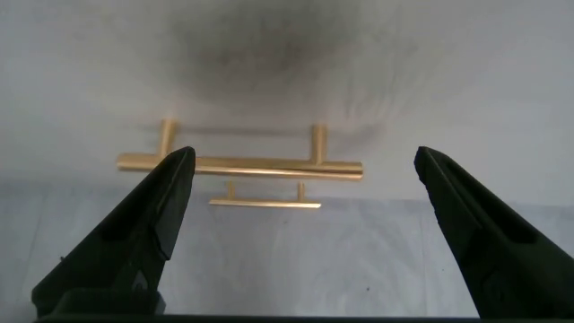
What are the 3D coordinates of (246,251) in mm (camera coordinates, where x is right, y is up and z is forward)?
(-78, -175, 587)

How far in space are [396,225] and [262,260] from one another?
28.2 centimetres

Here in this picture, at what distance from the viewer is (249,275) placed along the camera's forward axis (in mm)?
576

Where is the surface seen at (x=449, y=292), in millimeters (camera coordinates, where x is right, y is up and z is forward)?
(323, -252, 577)

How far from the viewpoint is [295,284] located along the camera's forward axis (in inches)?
22.58

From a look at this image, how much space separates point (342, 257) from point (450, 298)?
224 mm

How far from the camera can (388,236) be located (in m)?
0.598

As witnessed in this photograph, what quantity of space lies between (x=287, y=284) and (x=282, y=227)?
0.110 m

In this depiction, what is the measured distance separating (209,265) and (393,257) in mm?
366

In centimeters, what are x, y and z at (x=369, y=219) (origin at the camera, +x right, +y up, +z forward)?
(17.3, -11.5, 60.4)

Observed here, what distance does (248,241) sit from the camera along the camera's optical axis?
59.1 cm

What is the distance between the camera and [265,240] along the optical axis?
0.592 meters

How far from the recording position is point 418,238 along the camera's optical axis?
1.965 ft

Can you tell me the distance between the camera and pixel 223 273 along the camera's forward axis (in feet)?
1.894

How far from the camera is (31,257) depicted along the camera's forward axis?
23.53 inches

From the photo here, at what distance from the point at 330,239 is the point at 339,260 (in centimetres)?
4.5

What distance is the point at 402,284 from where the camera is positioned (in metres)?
0.578

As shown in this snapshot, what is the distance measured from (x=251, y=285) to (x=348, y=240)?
8.27 inches
